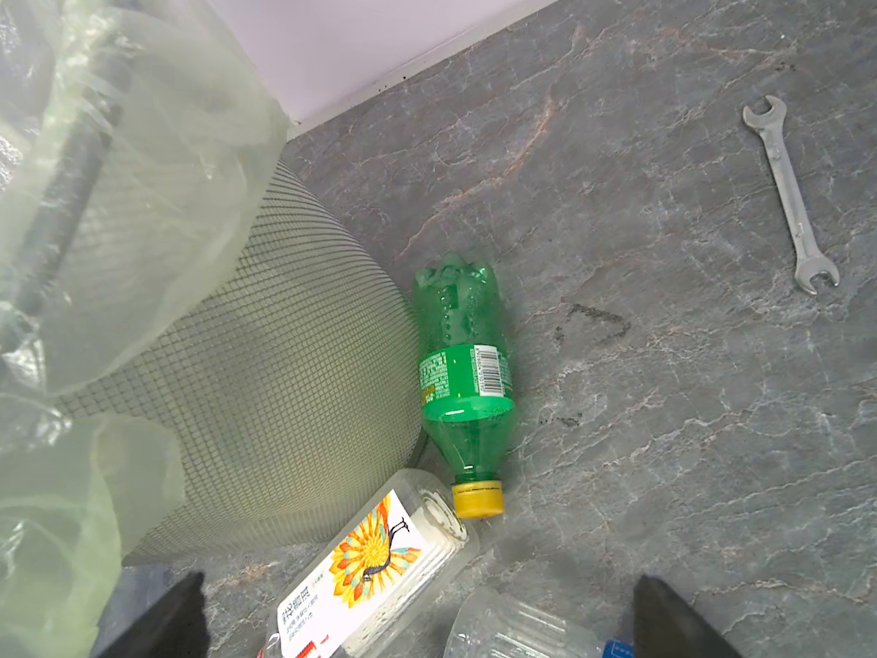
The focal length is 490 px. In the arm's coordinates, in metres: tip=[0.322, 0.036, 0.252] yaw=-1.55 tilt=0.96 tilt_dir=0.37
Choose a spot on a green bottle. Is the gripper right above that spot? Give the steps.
Green bottle: pixel (465, 375)
Going straight down, the gripper lands at: (591, 569)
Error right in the picture ~ -0.053 m
Error up in the picture ~ 0.103 m
Picture right, in the arm's axes = (cos(yaw), sin(yaw)) = (cos(-1.55), sin(-1.55)) = (0.021, -1.000)
Picture up, in the arm's axes = (-sin(yaw), cos(yaw)) = (1.000, 0.021)
Move = error right * picture right + error up * picture up = -0.053 * (0.021, -1.000) + 0.103 * (1.000, 0.021) = (0.102, 0.055) m
Goal = tip + move = (0.322, 0.036) + (0.102, 0.055) = (0.424, 0.091) m
Length of the move = sqrt(0.102**2 + 0.055**2) = 0.116 m
Lined up (within 0.02 m)? 0.116 >= 0.02, so no
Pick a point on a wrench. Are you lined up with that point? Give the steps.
Wrench: pixel (813, 265)
Going straight down, the gripper lands at: (591, 569)
Error right in the picture ~ 0.148 m
Error up in the picture ~ 0.154 m
Picture right, in the arm's axes = (cos(yaw), sin(yaw)) = (cos(-1.55), sin(-1.55)) = (0.021, -1.000)
Picture up, in the arm's axes = (-sin(yaw), cos(yaw)) = (1.000, 0.021)
Move = error right * picture right + error up * picture up = 0.148 * (0.021, -1.000) + 0.154 * (1.000, 0.021) = (0.157, -0.145) m
Goal = tip + move = (0.322, 0.036) + (0.157, -0.145) = (0.479, -0.109) m
Length of the move = sqrt(0.157**2 + (-0.145)**2) = 0.214 m
Lined up (within 0.02 m)? 0.214 >= 0.02, so no
